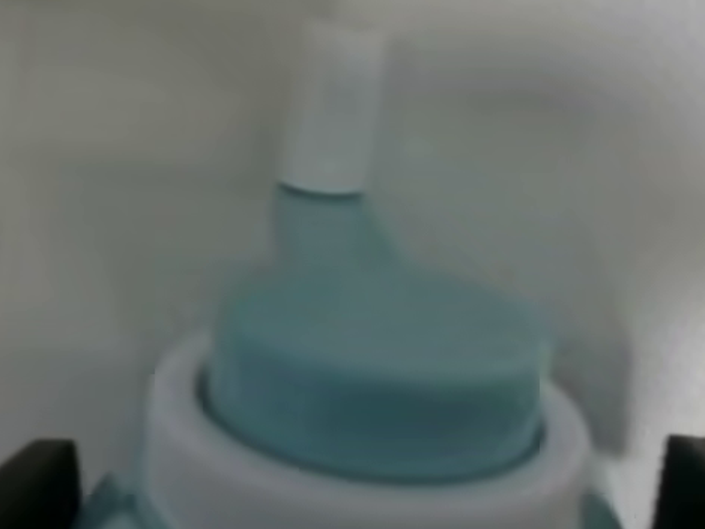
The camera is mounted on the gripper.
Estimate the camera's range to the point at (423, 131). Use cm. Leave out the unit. 12.5
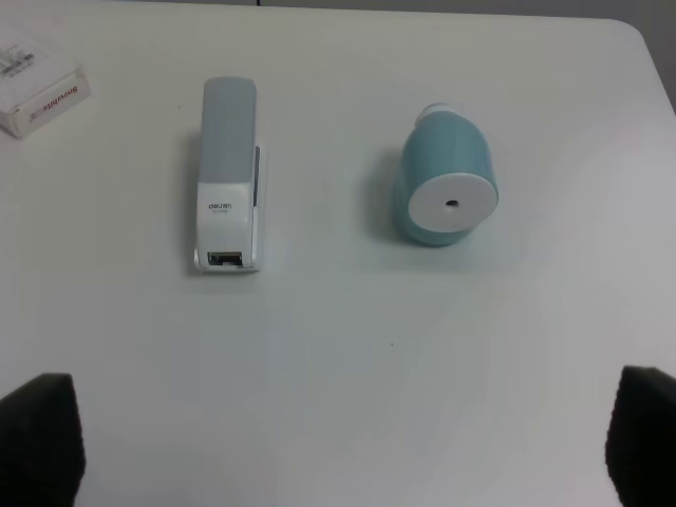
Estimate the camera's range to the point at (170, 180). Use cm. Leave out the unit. 50.7
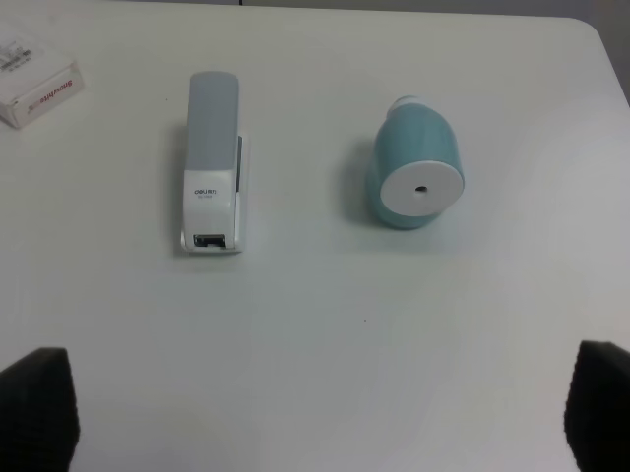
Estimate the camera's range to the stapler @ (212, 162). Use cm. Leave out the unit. 43.1
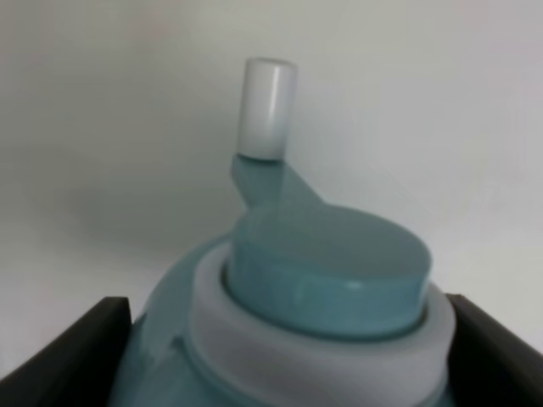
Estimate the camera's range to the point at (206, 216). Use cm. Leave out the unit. 21.8
